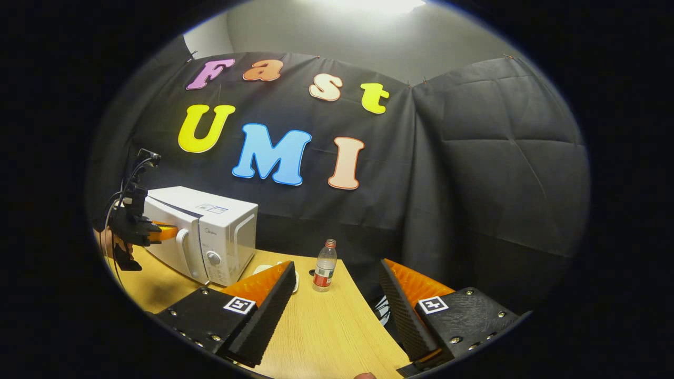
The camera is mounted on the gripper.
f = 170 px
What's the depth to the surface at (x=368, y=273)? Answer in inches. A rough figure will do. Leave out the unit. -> 36
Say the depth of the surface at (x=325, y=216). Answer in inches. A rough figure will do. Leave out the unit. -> 33
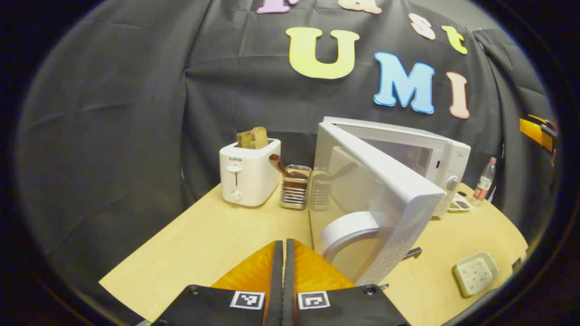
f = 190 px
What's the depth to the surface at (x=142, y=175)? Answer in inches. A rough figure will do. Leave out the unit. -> 22
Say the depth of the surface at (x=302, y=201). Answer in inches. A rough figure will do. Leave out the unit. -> 20
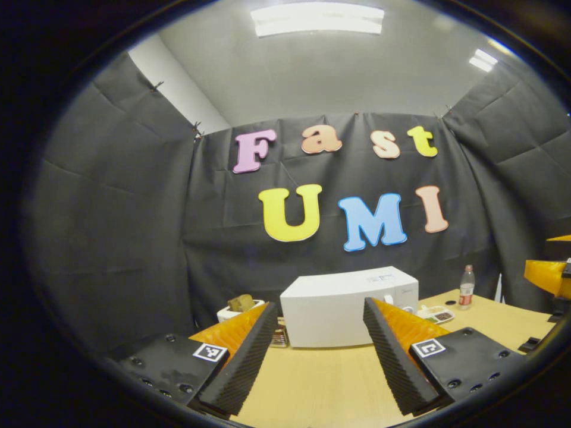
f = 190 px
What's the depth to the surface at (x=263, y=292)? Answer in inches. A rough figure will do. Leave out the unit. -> 37
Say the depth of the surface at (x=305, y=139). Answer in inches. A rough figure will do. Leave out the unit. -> 48
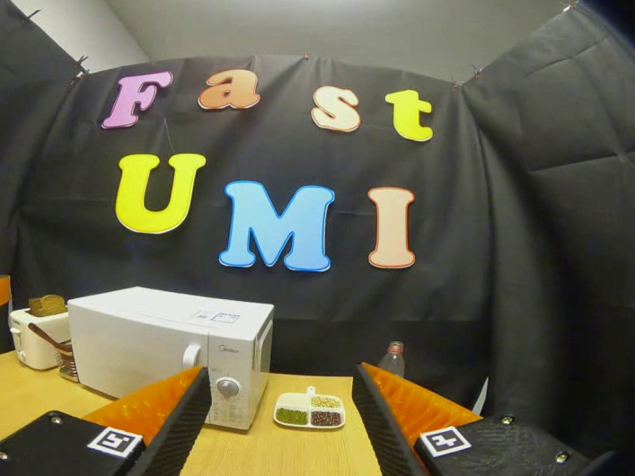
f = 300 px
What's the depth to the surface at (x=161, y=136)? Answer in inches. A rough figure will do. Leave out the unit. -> 35
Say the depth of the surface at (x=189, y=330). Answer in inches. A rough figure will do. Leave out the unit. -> 17
